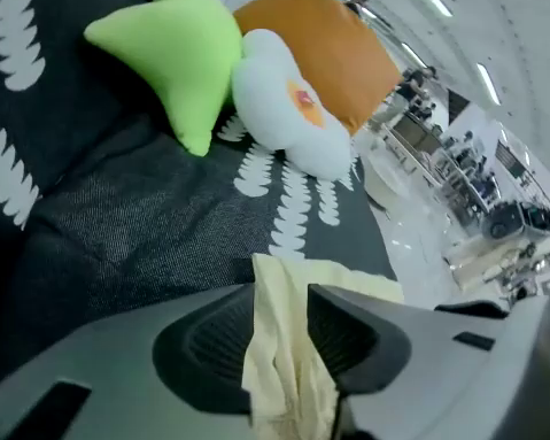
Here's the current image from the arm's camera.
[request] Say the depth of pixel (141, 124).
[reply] About 19.0 centimeters
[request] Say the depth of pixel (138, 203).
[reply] About 15.2 centimeters
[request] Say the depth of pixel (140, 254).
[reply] About 13.4 centimeters
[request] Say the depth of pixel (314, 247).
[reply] About 21.7 centimeters
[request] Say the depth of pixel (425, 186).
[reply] About 205.2 centimeters
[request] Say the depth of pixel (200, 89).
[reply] About 17.3 centimeters
